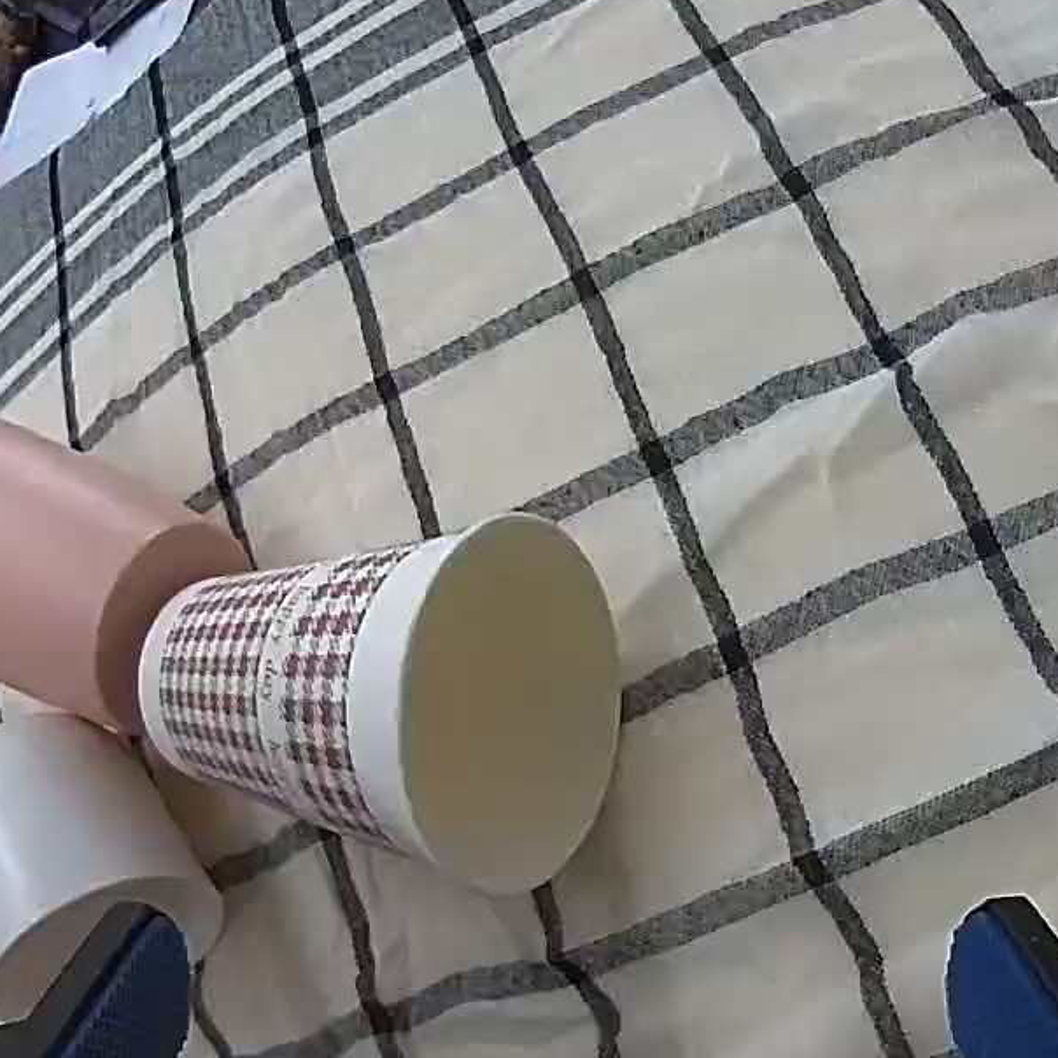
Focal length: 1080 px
[request] If the white cup @ (x=49, y=829) and the checked paper cup @ (x=430, y=703) are sorted by x with reverse=False, which ends up last, the white cup @ (x=49, y=829) or the checked paper cup @ (x=430, y=703)?
[reply] the checked paper cup
[request] Were the white cup @ (x=49, y=829) exchanged with an item placed at the very middle of the picture, in which direction, left or right, would the item be carried?
[reply] left
[request] A list of the two items meant to run from left to right was accidentally written right to left. Which item heads that mistaken list, the checked paper cup @ (x=430, y=703) or the pink cup @ (x=21, y=552)?
[reply] the checked paper cup
